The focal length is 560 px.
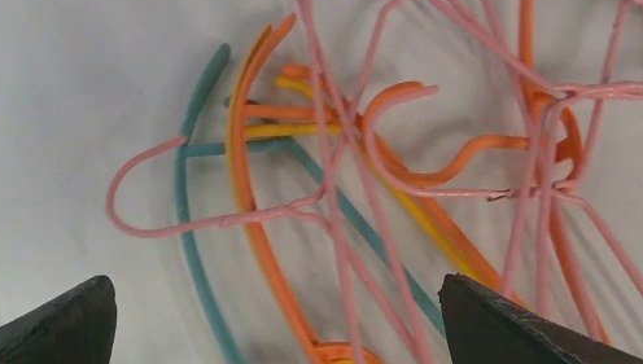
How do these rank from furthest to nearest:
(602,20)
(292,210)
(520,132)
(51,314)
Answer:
(602,20) > (520,132) > (292,210) > (51,314)

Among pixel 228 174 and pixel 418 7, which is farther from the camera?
pixel 418 7

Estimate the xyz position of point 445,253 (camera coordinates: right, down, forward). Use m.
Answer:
(0.062, 0.036, 0.285)

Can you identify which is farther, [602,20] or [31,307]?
[602,20]

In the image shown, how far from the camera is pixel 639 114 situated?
12.64 inches

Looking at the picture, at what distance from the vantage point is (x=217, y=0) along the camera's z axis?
14.13 inches

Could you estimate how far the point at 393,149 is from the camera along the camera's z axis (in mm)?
315

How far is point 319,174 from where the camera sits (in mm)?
304

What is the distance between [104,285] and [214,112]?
20.2 centimetres

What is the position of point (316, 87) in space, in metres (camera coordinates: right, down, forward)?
(-0.003, -0.051, 0.310)

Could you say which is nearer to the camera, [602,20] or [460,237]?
[460,237]

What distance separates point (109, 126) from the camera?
0.327 m

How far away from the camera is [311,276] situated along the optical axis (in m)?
0.289

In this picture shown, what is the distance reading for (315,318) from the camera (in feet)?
0.920

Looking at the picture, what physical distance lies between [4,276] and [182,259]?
0.329 feet

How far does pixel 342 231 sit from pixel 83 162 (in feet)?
0.514

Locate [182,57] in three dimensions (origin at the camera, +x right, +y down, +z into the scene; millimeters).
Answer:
(-86, -76, 344)

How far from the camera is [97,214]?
12.05 inches

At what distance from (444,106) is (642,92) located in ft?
0.359

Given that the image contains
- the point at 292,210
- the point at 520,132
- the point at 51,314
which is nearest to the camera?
the point at 51,314

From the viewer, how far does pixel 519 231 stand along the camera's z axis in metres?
0.292

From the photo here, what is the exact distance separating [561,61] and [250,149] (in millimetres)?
186

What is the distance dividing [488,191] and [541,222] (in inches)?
1.20
